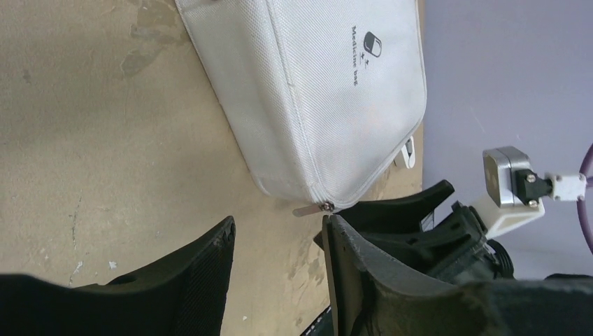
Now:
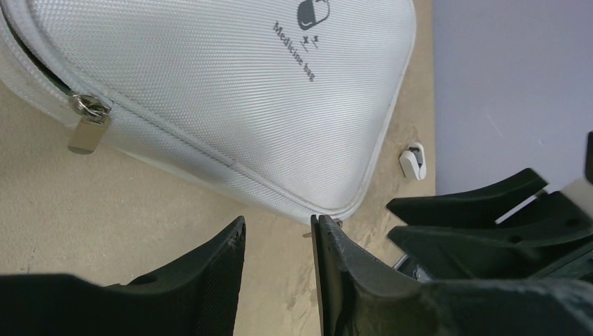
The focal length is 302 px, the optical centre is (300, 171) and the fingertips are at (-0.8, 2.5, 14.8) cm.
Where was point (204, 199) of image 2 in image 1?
[224, 169]
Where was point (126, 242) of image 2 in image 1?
[154, 201]
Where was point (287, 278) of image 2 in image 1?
[288, 249]
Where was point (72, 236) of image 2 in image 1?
[111, 191]
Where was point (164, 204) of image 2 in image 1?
[188, 170]
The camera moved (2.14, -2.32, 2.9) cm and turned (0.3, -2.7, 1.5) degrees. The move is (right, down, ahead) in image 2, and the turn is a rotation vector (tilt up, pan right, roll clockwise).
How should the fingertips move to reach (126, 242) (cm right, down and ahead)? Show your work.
In image 1: (154, 201)
Lens distortion: small
Corrected for the turn = (154, 201) rotated by (-0.3, 2.7, -1.5) degrees = (172, 205)
Shift in x = 172 − 126 = 46 px
Pixels from centre = 172 − 300 = -128 px
Depth = (focal length × move right − pixels from centre × move ahead) / shift = (302 × 2.14 − (-128) × 2.9) / 46 = (646.28 − (-371.2)) / 46 = 1017.48 / 46 = 22.1 cm
Right of the camera ≈ -12.9 cm
Down from the camera ≈ 5.3 cm
Offset = (right, down, depth) − fingertips = (-12.9, 5.3, 22.1) − (-0.8, 2.5, 14.8) = (-12.1, 2.8, 7.3) cm
Between the fingers? no
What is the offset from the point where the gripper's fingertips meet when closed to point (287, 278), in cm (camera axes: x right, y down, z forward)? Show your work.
In image 1: (288, 249)
Lens distortion: small
Corrected for the turn = (288, 249) rotated by (-0.3, 2.7, -1.5) degrees = (304, 251)
Shift in y = 251 − 278 = -27 px
Pixels from centre = 251 − 171 = 80 px
Depth = (focal length × move down − pixels from centre × move ahead) / shift = (302 × (-2.32) − 80 × 2.9) / (-27) = (-700.64 − 232) / (-27) = -932.64 / (-27) = 34.5 cm
Right of the camera = (x − centre x) × depth / focal length = (287 − 300) × 34.5 / 302 = -1.5 cm
Down from the camera = (y − centre y) × depth / focal length = (278 − 171) × 34.5 / 302 = 12.2 cm
Offset = (right, down, depth) − fingertips = (-1.5, 12.2, 34.5) − (-0.8, 2.5, 14.8) = (-0.7, 9.7, 19.7) cm
Between the fingers? no
